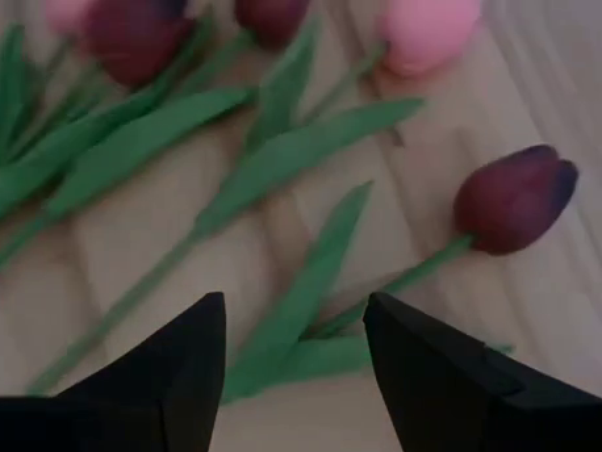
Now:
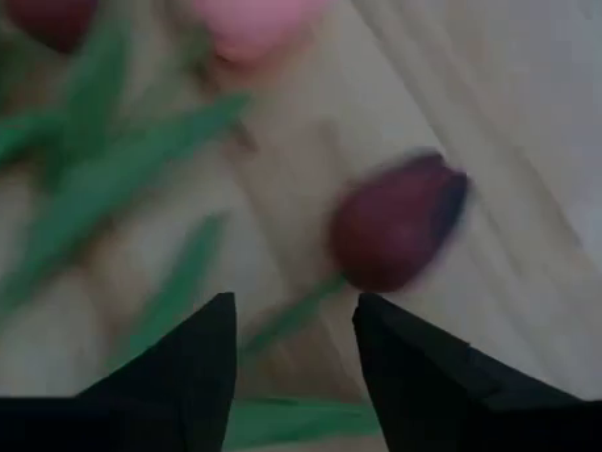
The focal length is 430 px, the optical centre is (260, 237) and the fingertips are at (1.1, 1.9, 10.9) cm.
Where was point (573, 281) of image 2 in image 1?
out of view
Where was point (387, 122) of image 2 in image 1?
[511, 135]
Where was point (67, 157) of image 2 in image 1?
[263, 129]
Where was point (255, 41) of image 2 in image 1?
[422, 60]
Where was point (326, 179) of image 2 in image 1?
[456, 171]
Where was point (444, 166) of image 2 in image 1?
[559, 157]
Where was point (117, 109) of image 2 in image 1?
[300, 100]
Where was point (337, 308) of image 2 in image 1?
[453, 272]
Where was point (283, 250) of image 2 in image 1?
[415, 220]
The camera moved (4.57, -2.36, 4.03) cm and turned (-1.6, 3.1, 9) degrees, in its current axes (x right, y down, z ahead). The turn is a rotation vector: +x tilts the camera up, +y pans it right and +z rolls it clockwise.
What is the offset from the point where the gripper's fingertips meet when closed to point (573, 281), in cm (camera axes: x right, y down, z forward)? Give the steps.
Match in image 1: out of view, so can't triangulate
Depth by eye ≈ 13.7 cm
Right of the camera = (x − centre x) × depth ÷ focal length = (573 − 260) × 13.7 ÷ 430 = 10.0 cm
Down from the camera = (y − centre y) × depth ÷ focal length = (281 − 237) × 13.7 ÷ 430 = 1.4 cm
Offset = (right, down, depth) − fingertips = (10.0, 1.4, 13.7) − (1.1, 1.9, 10.9) = (8.9, -0.5, 2.8) cm
Is that point where the fingertips would close? no
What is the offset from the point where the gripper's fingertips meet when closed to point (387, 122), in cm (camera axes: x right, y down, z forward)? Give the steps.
Match in image 1: (511, 135)
Lens distortion: small
Corrected for the turn = (511, 135) rotated by (1.6, -3.1, -9) degrees = (463, 90)
Parallax in x = 463 − 387 = 76 px
Pixels from centre = 463 − 260 = 203 px
Depth = (focal length × move right − pixels from centre × move ahead) ÷ parallax = (430 × 4.57 − 203 × 4.03) ÷ 76 = (1965.1 − 818.09) ÷ 76 = 1147.01 ÷ 76 = 15.1 cm
Right of the camera = (x − centre x) × depth ÷ focal length = (387 − 260) × 15.1 ÷ 430 = 4.5 cm
Down from the camera = (y − centre y) × depth ÷ focal length = (122 − 237) × 15.1 ÷ 430 = -4.0 cm
Offset = (right, down, depth) − fingertips = (4.5, -4.0, 15.1) − (1.1, 1.9, 10.9) = (3.4, -5.9, 4.2) cm
Is that point where the fingertips would close? no
